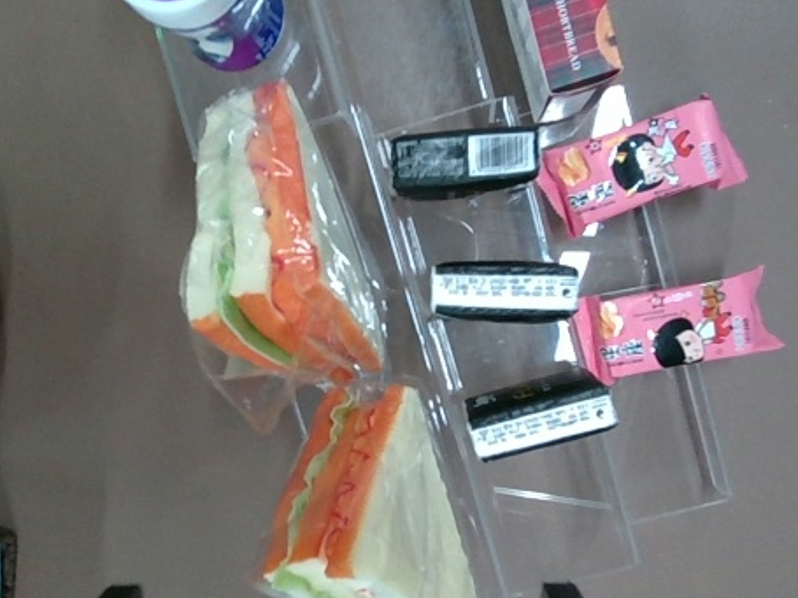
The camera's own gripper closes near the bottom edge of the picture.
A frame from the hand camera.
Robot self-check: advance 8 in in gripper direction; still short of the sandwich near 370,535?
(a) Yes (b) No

(b)

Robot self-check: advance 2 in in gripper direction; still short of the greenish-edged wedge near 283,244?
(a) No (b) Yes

(b)

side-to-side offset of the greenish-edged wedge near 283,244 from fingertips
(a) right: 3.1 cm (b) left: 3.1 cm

(b)

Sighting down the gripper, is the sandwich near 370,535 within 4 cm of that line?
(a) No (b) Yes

(b)

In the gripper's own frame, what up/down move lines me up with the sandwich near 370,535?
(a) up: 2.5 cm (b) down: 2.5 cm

(b)

